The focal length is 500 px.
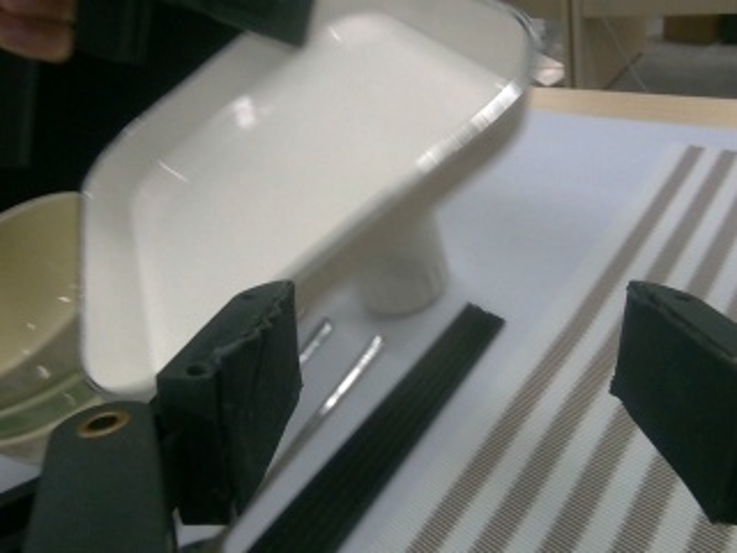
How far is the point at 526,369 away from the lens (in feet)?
0.85

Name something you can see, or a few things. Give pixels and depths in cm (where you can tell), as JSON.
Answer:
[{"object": "white cup", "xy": [404, 270], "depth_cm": 29.1}, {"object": "tray", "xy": [298, 173]}]

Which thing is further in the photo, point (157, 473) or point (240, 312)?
point (240, 312)

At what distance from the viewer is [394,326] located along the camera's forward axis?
31.3 centimetres

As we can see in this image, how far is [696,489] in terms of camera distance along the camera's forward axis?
71 mm

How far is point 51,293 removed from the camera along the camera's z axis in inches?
12.53

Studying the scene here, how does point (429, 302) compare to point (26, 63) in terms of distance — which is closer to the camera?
point (26, 63)

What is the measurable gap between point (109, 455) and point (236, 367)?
0.02m

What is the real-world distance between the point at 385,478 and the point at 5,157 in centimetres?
21.6

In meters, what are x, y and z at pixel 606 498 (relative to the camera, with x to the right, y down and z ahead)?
(0.100, 0.093, 0.200)

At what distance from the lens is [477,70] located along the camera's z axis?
0.662ft

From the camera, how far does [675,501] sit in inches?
7.50

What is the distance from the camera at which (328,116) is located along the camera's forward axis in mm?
234

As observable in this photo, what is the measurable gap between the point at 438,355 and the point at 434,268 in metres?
0.06

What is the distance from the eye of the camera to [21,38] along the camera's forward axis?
197 millimetres

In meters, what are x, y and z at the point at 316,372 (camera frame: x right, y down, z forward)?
(-0.030, 0.057, 0.304)

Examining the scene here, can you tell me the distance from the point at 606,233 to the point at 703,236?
56 millimetres

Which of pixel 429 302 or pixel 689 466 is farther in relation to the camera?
pixel 429 302
